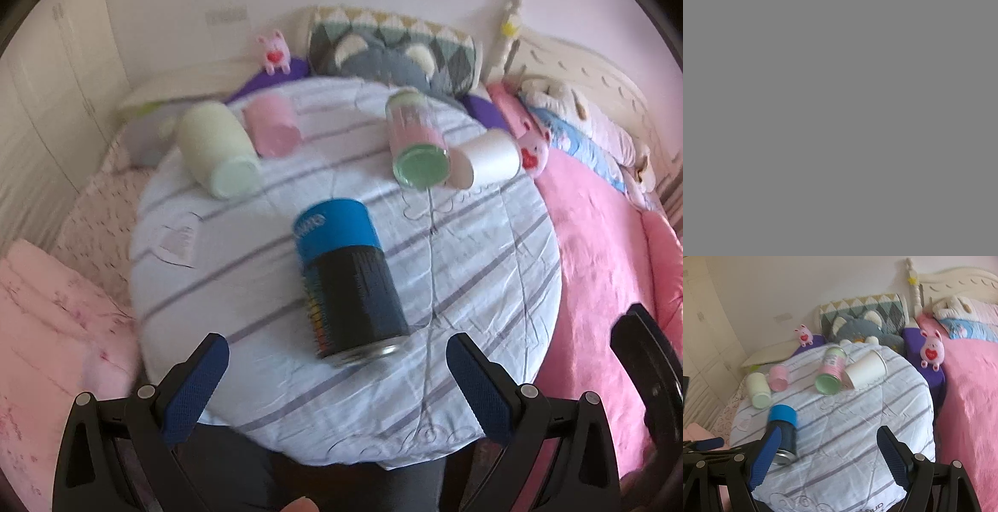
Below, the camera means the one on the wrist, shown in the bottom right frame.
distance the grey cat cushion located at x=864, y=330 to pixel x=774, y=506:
1.002 metres
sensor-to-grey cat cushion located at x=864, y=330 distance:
0.945 metres
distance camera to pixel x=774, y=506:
0.191 metres
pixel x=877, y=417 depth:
0.279 metres
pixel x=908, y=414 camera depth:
0.264 metres
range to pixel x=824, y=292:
1.146 metres
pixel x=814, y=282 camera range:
1.097 metres
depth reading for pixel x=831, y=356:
0.384 metres
